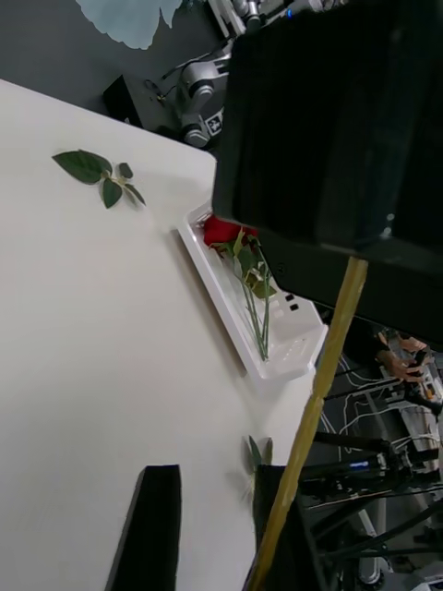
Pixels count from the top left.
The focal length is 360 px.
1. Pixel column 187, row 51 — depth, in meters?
The depth is 3.874 m.
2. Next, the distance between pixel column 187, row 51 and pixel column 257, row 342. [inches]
Just about 164.3 in.
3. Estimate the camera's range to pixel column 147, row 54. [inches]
Pixel column 147, row 54 sits about 115.2 in away.
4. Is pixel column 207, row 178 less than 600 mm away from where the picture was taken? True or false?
false
